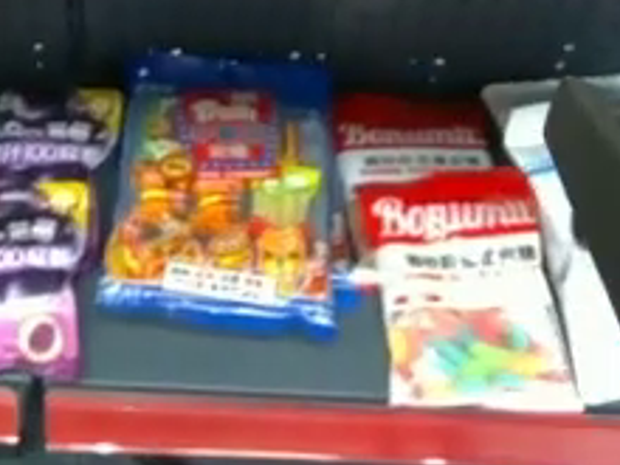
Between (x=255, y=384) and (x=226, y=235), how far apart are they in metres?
0.105

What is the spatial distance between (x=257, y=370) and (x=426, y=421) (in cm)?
11.6

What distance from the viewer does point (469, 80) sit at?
2.704 ft

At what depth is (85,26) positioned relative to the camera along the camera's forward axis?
739 mm

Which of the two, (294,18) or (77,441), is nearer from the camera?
(77,441)

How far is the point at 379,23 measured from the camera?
0.769m

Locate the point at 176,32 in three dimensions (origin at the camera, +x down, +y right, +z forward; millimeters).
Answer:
(-162, -109, 752)

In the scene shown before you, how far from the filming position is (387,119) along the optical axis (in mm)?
787

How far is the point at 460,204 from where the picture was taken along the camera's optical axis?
0.706 m

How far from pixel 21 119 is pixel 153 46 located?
125 millimetres

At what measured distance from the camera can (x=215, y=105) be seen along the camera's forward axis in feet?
2.396

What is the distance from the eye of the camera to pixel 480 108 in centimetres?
80.5

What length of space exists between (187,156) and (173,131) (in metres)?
0.025

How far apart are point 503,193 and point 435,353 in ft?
0.434

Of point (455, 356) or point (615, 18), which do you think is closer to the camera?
point (455, 356)

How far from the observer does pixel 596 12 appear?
0.786m

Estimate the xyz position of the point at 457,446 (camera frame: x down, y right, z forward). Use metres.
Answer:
(0.142, 0.094, 0.678)

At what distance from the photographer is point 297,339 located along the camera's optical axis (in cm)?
66.4

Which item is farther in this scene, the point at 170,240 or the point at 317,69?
the point at 317,69

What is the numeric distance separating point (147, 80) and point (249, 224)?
15.5 cm

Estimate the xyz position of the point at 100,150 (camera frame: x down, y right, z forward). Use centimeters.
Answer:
(-6.2, -16.3, 71.2)
